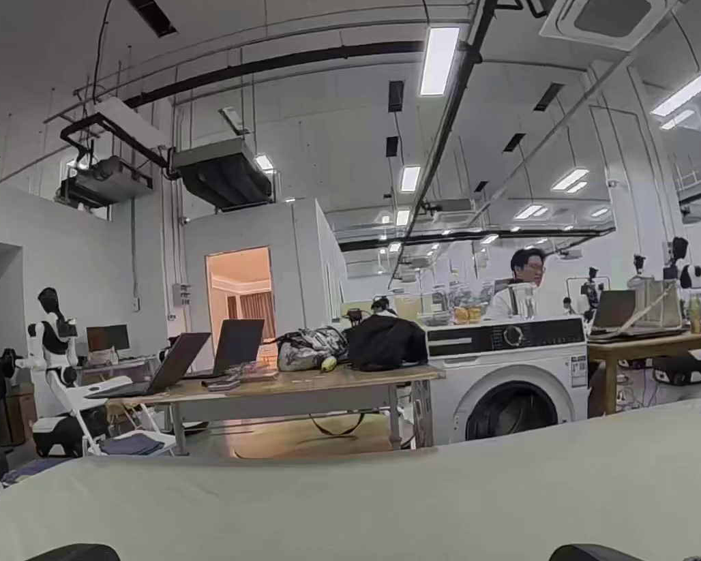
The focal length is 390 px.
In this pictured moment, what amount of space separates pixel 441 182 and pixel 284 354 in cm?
852.9

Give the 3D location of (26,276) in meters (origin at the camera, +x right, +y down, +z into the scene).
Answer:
(-3.846, -0.261, 3.621)

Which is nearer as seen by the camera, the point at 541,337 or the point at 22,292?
the point at 541,337

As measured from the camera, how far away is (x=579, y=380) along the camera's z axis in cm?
115.8

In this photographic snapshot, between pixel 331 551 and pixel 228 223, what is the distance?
636.7 cm

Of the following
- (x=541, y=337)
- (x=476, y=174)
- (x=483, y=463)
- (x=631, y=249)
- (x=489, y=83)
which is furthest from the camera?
(x=476, y=174)

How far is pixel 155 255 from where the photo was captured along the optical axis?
5.607m

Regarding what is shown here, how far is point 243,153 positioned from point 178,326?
2.848 meters

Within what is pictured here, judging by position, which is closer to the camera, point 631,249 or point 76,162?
point 76,162

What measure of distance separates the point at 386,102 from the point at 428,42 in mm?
4165

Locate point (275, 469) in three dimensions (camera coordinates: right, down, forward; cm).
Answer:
(-16.9, 41.9, 78.4)

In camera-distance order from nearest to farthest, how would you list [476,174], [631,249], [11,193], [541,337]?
1. [541,337]
2. [11,193]
3. [631,249]
4. [476,174]

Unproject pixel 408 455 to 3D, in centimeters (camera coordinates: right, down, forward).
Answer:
(13.8, 39.7, 82.1)

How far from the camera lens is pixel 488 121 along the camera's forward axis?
7.875 m

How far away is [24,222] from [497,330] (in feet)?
17.031

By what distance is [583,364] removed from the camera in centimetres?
116.3

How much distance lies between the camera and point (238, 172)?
205.58 inches

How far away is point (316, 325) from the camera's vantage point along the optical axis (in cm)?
612.1

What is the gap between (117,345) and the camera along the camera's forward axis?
460.2 cm

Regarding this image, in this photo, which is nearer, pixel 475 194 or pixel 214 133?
pixel 214 133

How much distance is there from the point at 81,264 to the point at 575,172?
8338mm

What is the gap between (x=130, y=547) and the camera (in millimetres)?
404

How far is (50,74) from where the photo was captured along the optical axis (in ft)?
13.854
